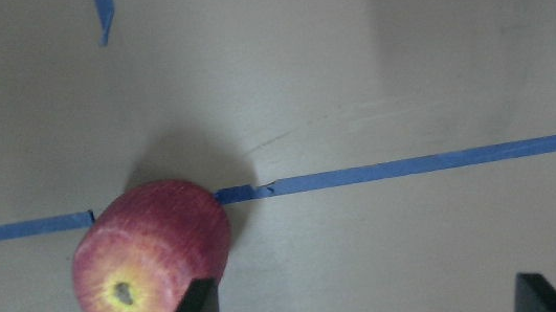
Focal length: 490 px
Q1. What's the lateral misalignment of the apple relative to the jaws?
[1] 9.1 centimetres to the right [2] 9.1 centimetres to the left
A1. 2

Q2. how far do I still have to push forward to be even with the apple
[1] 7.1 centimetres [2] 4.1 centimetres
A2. 1

